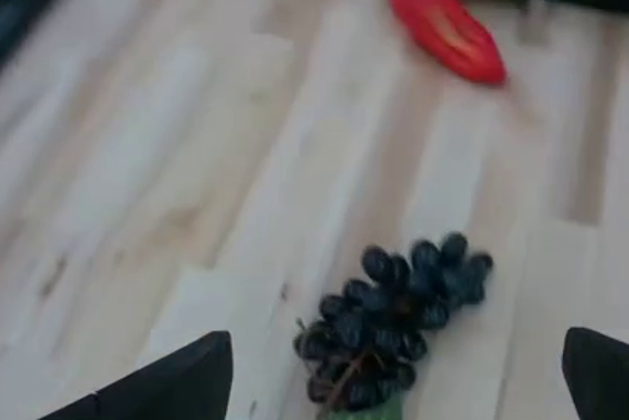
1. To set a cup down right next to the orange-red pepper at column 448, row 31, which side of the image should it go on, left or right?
right
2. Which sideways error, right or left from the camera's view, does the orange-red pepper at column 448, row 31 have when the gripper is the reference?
right
